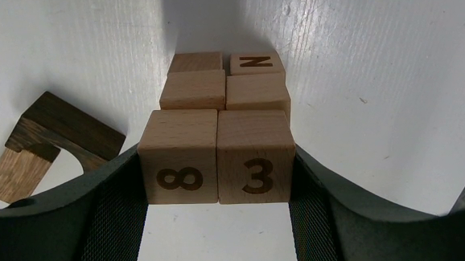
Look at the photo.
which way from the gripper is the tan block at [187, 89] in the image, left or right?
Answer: Left
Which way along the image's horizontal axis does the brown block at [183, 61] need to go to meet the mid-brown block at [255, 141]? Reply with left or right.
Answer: Right
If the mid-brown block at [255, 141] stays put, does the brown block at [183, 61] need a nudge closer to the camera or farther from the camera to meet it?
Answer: Closer
